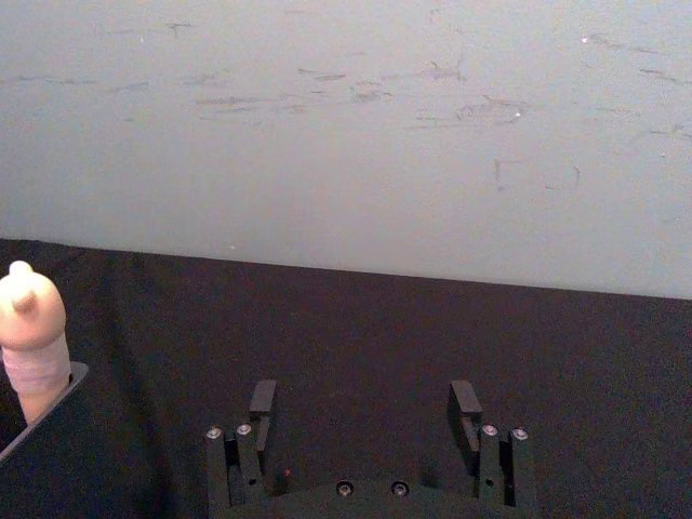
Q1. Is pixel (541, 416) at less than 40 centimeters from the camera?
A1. yes

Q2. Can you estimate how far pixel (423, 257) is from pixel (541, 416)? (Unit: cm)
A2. 18.1 centimeters

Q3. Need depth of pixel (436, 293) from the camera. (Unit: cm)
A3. 38.3 centimeters

